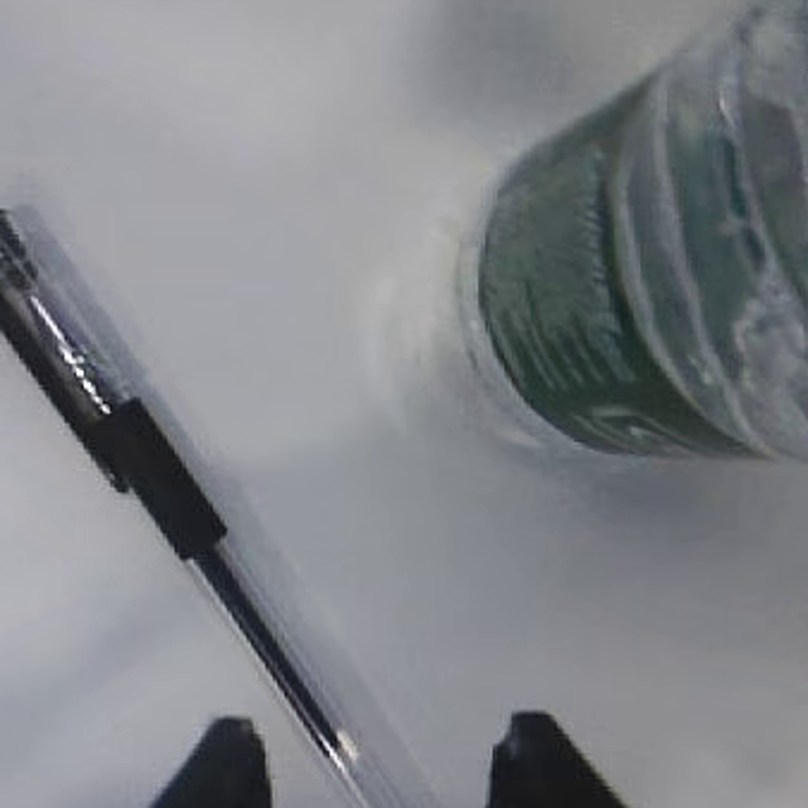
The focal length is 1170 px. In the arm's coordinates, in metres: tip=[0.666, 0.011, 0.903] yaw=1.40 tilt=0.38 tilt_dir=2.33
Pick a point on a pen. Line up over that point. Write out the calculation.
Pen: pixel (25, 297)
Spot straight below the gripper: (235, 572)
Gap right in the picture ≈ -0.037 m
Gap up in the picture ≈ 0.051 m
Picture right, in the arm's axes = (cos(yaw), sin(yaw)) = (cos(1.40), sin(1.40)) = (0.170, 0.985)
Picture up, in the arm's axes = (-sin(yaw), cos(yaw)) = (-0.985, 0.170)
Move = gap right * picture right + gap up * picture up = -0.037 * (0.170, 0.985) + 0.051 * (-0.985, 0.170) = (-0.057, -0.028) m
Target = tip + move = (0.666, 0.011) + (-0.057, -0.028) = (0.609, -0.017) m
Length of the move = sqrt((-0.057)^2 + (-0.028)^2) = 0.064 m
Lined up already (within 0.02 m)? 0.064 >= 0.02, so no
